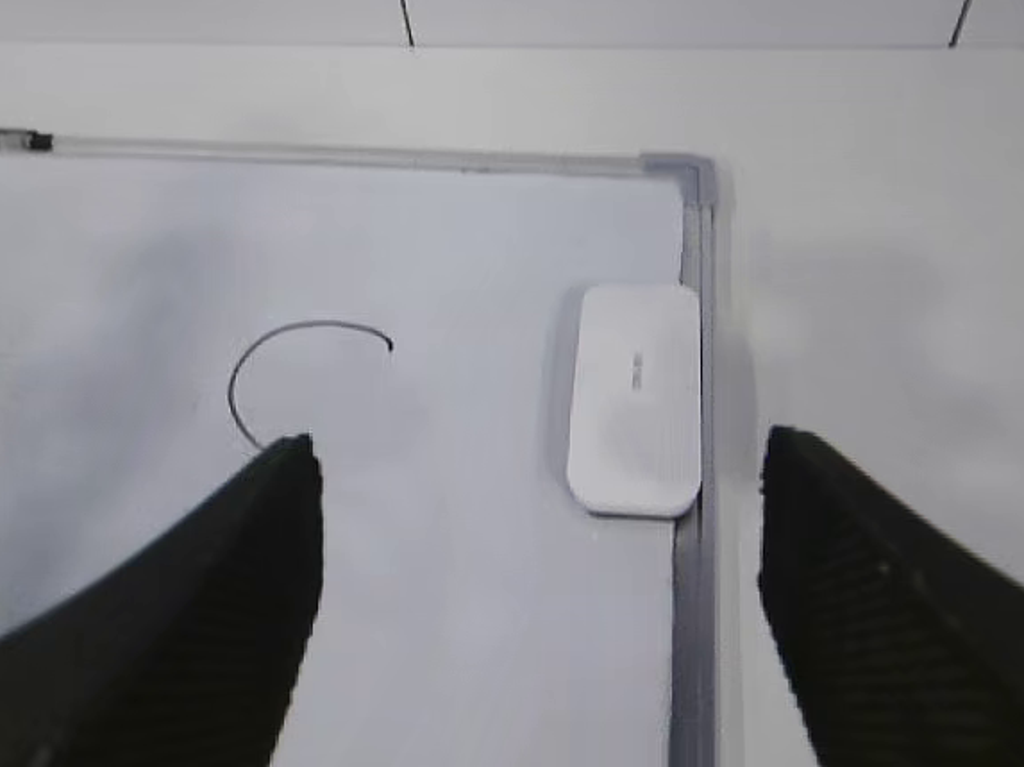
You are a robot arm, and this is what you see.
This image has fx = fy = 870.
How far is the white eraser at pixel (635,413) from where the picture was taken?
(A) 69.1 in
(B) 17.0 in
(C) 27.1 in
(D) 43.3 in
B
